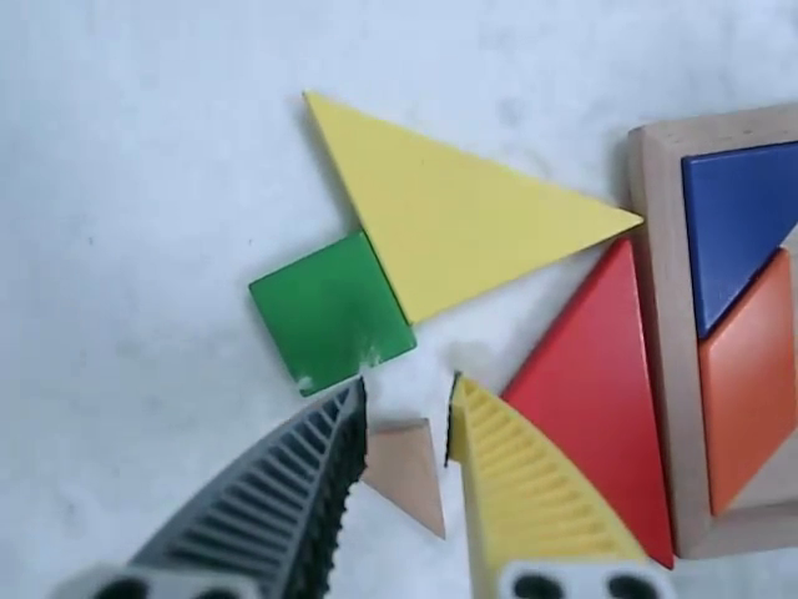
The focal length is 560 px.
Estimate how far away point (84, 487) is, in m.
0.17
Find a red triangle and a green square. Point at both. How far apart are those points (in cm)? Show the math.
Red triangle: pixel (599, 388), depth ~ 15.6 cm
Green square: pixel (331, 313), depth ~ 15.6 cm
Difference in the image plane ~ 7.7 cm
Depth difference = 15.6 - 15.6 = 0.0 cm
Total distance = sqrt(difference in the image plane**2 + depth difference**2) = sqrt(7.7**2 + 0.0**2) = 7.7 cm
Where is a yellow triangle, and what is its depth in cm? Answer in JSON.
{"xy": [455, 219], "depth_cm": 15.4}
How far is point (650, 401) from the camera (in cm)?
15.6
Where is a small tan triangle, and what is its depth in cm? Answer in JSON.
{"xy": [410, 474], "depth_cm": 16.6}
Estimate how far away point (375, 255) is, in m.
0.15
